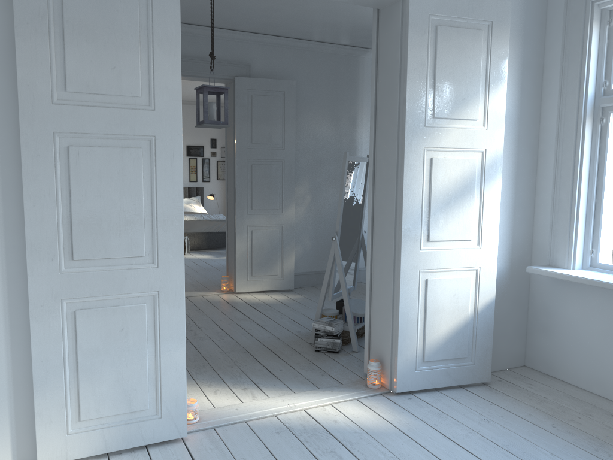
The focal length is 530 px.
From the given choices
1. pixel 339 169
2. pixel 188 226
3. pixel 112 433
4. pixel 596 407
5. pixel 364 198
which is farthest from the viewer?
pixel 188 226

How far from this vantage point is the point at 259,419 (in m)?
2.89

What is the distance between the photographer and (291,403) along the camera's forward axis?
3058 millimetres

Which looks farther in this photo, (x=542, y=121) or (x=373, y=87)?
(x=542, y=121)

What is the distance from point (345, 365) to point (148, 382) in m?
1.59

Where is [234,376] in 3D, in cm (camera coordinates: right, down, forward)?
(-47, 90, 349)

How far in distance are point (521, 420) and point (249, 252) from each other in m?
3.59

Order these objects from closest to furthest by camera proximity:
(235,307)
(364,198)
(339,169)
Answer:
(364,198), (235,307), (339,169)

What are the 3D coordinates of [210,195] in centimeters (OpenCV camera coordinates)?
(-195, -90, 1077)

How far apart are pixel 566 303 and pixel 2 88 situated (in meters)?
3.36

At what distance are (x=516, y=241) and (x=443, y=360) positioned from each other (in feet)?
3.22

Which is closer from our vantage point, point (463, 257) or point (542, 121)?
point (463, 257)

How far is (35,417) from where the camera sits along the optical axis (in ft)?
7.62

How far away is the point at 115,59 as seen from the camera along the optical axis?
2302mm

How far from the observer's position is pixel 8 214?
2255 millimetres

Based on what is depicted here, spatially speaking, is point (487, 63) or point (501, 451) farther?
point (487, 63)

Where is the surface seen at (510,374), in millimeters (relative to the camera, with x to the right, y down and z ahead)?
(1385, 909, 3596)

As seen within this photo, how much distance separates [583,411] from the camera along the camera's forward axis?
3029mm

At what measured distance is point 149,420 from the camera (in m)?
2.55

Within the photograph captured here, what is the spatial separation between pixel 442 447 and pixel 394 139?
1.70 metres

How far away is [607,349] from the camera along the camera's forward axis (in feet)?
10.5

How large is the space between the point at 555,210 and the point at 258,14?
10.6ft

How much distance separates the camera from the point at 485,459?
2501 mm
